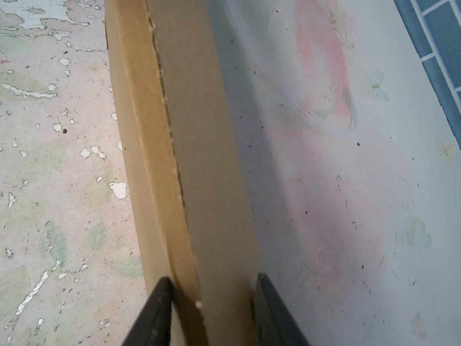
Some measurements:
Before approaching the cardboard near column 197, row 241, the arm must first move 0.3 cm to the left and 2.7 cm up.
